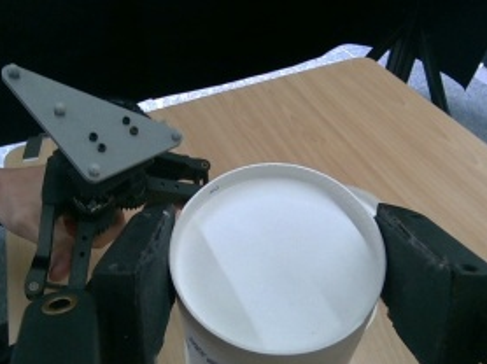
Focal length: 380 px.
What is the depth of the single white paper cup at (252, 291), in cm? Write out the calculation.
Physical size ≈ 4.3 cm
Opposite edges: (177, 291), (381, 291)
Size in pixels = 381 - 177 = 204 px
Depth = focal length · physical size / size in pixels = 380 · 4.3 / 204 = 8.0 cm
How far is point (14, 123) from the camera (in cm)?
122.8
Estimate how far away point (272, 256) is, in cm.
8.8
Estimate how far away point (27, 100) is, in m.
0.19
